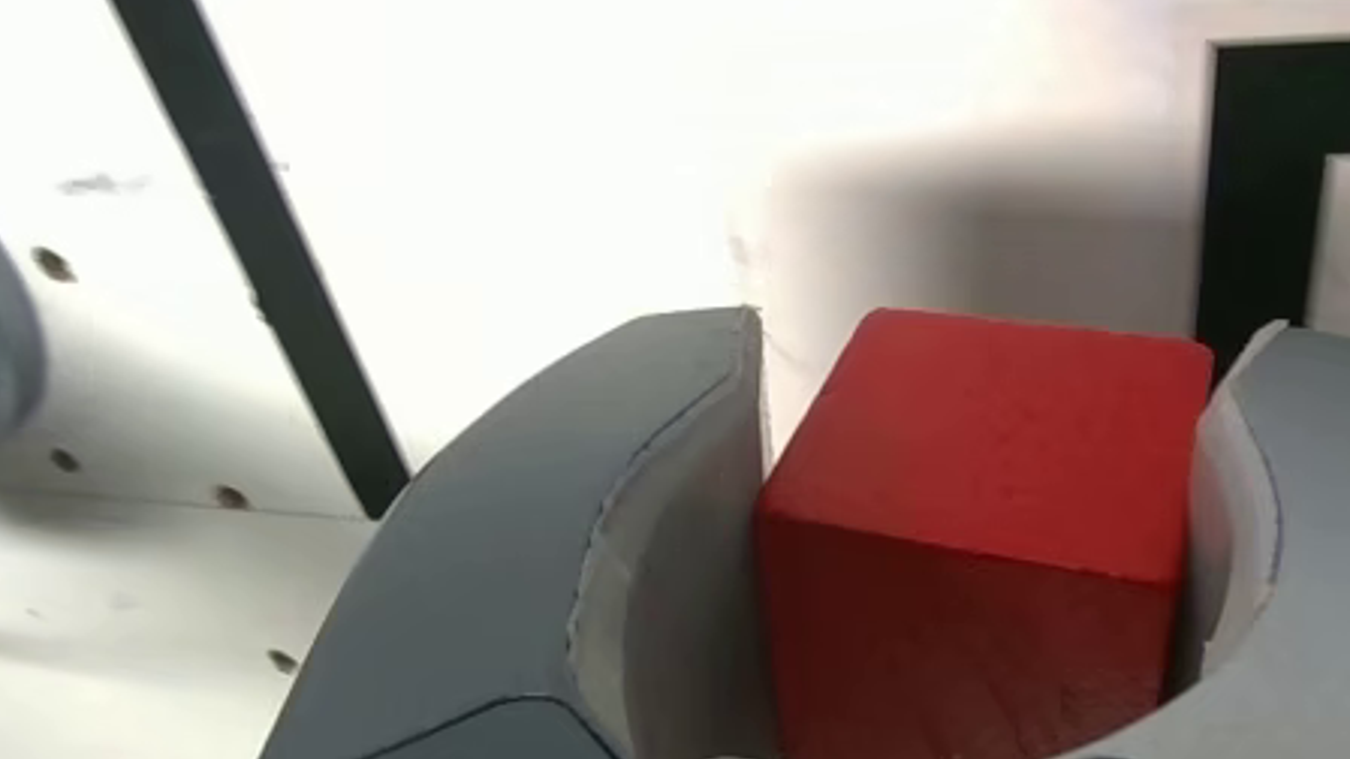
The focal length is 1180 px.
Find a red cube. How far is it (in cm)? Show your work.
Location: (983, 531)
Endpoints: (757, 534), (1183, 577)
Span in the image = √((1183 − 757)² + (577 − 534)²) = 428 px
Physical span ≈ 3.7 cm
Distance from the camera = focal length × physical span ÷ span in the image = 1180 × 3.7 ÷ 428 = 10.2 cm
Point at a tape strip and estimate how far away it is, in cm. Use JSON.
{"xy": [233, 173], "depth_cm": 23.3}
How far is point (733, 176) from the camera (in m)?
0.20
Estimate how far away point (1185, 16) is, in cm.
16.7
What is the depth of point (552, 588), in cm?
8.2
